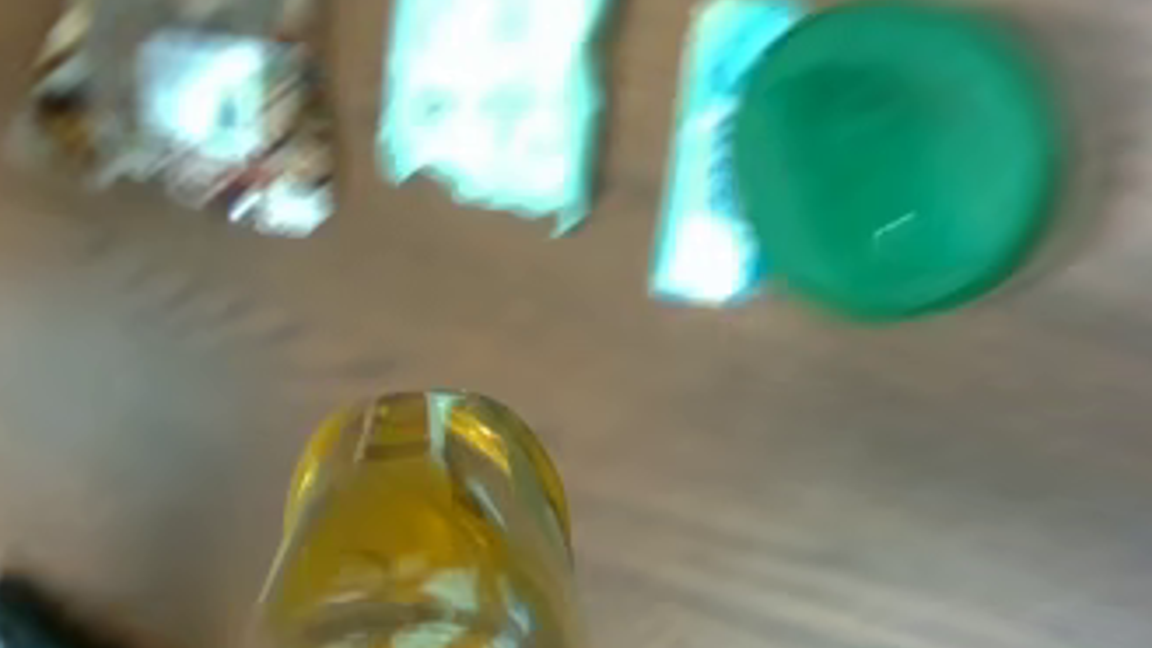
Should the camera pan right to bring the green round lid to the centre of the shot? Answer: Yes
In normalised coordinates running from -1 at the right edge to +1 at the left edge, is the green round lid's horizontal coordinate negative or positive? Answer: Negative
